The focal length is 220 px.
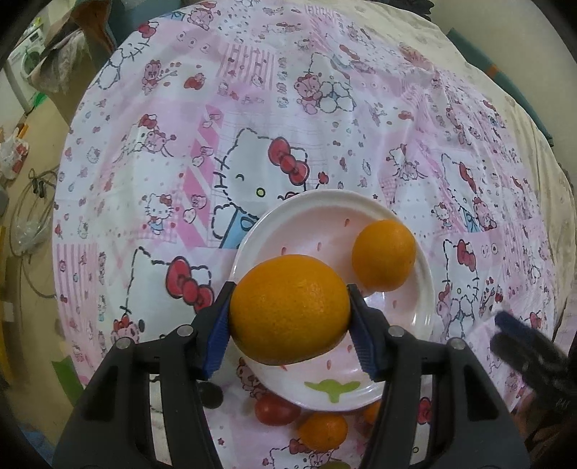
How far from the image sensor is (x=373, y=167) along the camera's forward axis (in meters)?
0.246

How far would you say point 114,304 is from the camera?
13.1cm

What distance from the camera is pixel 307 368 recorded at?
16.1cm

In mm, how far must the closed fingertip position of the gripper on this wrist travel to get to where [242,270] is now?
50

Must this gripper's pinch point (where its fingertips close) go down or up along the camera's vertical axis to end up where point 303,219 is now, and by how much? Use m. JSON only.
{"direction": "up", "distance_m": 0.046}

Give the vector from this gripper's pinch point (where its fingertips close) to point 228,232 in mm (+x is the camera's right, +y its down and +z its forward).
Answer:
(-52, -34, 52)

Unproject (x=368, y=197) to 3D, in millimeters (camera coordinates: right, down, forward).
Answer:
(87, -38, 234)

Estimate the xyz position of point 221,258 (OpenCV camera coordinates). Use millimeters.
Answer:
(-55, 22, 173)

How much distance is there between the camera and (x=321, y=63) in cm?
26.6

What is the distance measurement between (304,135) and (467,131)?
404mm

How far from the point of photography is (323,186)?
0.221 m

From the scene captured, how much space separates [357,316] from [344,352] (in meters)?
0.117

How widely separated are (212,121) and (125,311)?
20.5cm

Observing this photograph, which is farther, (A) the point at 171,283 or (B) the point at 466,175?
(B) the point at 466,175

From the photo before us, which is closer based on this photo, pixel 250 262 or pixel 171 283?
pixel 171 283

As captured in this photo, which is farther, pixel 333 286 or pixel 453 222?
pixel 453 222

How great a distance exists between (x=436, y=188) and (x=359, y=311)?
0.259m

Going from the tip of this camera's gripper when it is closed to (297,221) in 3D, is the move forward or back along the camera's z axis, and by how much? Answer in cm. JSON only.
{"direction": "forward", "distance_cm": 6.7}

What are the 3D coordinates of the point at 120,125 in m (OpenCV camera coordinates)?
(-0.192, -0.121, 0.176)

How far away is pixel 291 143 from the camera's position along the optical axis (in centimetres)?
23.2

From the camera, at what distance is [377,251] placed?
0.169 m

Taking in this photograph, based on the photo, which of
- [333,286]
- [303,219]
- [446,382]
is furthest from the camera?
[303,219]

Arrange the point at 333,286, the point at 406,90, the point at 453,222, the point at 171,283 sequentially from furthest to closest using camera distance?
the point at 406,90 > the point at 453,222 > the point at 171,283 > the point at 333,286

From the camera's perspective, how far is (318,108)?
0.258 meters

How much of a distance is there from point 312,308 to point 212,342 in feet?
0.135

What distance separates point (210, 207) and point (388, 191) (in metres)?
0.194

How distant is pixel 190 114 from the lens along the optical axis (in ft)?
0.669
